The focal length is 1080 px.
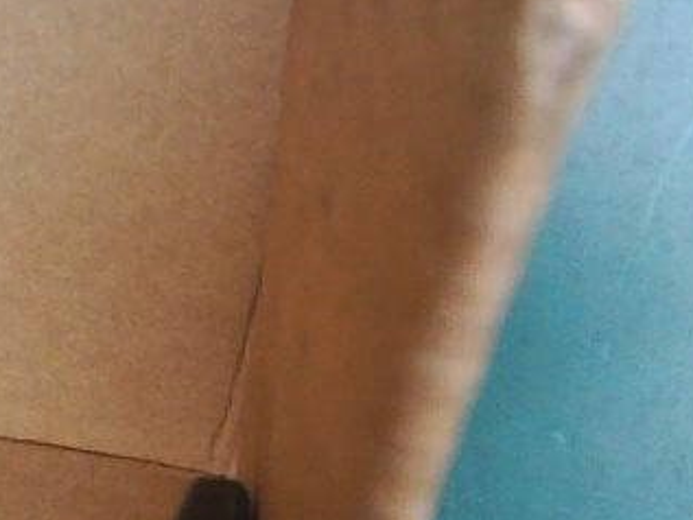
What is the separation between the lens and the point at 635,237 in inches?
6.65

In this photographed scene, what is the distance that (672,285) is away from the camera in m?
0.170

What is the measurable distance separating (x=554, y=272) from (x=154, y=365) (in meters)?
0.064

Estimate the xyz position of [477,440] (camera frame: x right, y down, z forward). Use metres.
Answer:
(0.021, 0.029, 0.177)

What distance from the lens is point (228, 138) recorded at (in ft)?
0.515

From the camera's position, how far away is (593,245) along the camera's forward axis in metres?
0.170

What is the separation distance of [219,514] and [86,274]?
0.224 feet

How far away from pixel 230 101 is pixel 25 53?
0.031 metres

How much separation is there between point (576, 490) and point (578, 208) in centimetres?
4.6

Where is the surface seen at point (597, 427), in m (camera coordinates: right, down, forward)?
(0.040, 0.027, 0.175)

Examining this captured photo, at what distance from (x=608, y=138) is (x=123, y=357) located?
0.082 m

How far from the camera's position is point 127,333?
0.168 meters

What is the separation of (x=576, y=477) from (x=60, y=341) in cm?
8.5

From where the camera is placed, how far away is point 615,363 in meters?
0.173

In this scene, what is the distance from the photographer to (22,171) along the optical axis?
0.160 metres

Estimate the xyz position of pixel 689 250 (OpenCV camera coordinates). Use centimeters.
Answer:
(5.2, -0.1, 16.9)

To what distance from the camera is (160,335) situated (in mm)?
168

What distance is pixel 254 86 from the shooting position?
0.508 feet
